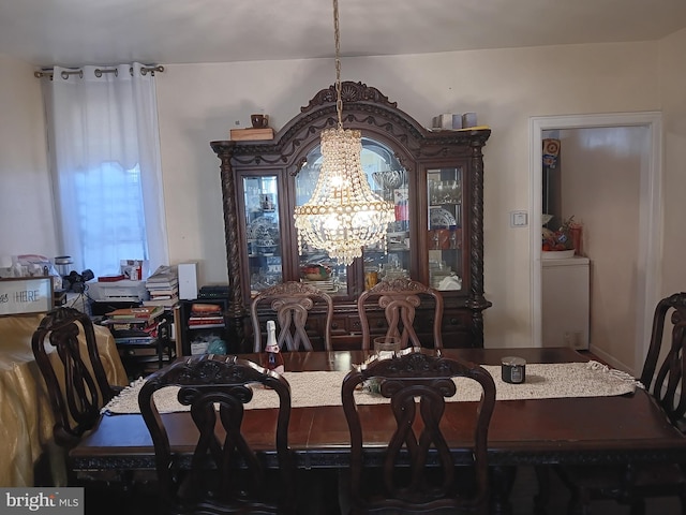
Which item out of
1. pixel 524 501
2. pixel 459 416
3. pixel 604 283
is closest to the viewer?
pixel 459 416

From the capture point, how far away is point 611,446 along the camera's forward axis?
4.81 feet

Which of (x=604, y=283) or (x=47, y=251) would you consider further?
(x=604, y=283)

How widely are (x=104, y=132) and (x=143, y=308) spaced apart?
1275 millimetres

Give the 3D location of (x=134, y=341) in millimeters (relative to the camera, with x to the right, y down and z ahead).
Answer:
(-1322, 533, 3047)

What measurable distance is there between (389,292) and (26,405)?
5.68 ft

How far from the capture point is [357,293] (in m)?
3.13

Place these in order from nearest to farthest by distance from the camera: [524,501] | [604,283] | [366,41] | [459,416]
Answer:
[459,416], [524,501], [366,41], [604,283]

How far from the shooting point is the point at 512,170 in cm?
337

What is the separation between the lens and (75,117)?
131 inches

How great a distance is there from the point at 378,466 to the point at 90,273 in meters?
2.58

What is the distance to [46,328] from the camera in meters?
1.93

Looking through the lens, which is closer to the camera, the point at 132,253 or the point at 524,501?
the point at 524,501

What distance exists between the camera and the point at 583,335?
14.0 ft

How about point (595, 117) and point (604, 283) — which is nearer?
point (595, 117)

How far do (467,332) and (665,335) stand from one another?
1.40 m

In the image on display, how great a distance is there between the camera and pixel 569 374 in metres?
2.01

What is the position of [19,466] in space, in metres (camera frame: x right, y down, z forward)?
(-1.30, 0.84, 1.93)

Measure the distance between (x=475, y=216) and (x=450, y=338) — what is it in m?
0.81

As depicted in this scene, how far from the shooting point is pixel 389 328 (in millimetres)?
2541

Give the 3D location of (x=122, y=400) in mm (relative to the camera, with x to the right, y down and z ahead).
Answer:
(-867, 563, 1891)

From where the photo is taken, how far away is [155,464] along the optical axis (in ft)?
4.80

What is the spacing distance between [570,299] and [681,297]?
7.37 feet
